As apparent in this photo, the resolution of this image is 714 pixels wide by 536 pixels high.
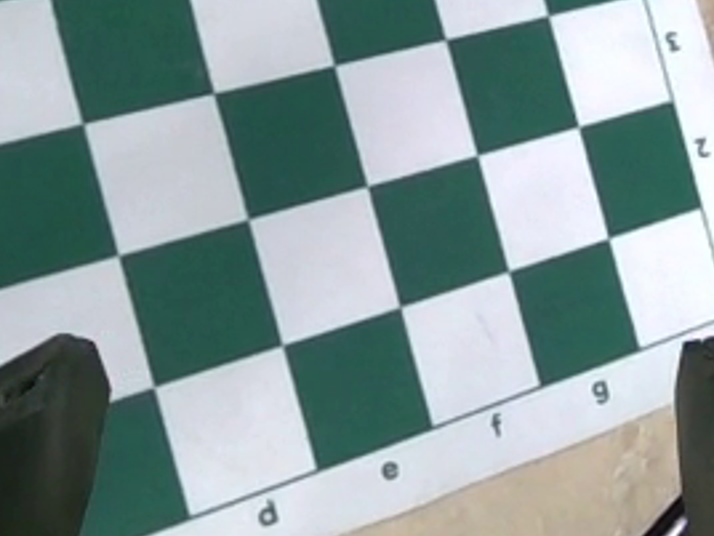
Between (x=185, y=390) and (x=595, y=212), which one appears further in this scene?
(x=595, y=212)

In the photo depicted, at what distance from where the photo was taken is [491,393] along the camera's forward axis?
35.0 centimetres

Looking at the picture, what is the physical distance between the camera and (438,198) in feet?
1.134

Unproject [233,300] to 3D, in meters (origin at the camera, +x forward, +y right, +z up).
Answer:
(0.327, -0.034, -0.008)

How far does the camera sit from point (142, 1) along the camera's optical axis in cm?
32.1

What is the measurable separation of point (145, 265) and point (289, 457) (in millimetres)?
67

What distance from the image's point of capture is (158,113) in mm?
322

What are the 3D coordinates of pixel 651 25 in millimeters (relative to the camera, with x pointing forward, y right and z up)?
(370, 98, 81)

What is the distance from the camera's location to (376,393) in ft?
1.112

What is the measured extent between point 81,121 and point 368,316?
97 millimetres

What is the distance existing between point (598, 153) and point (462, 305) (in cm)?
6.8

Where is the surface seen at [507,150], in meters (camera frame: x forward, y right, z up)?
(0.353, 0.047, 0.037)

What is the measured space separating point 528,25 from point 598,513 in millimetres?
155

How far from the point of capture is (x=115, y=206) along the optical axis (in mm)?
318

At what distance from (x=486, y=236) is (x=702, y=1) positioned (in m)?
0.116

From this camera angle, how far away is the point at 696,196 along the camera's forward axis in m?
0.373

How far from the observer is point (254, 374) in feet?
1.079

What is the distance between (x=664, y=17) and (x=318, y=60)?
12.2 cm

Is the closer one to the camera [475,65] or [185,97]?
[185,97]

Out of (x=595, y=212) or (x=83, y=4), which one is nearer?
(x=83, y=4)

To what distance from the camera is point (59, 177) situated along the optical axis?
31.4 cm
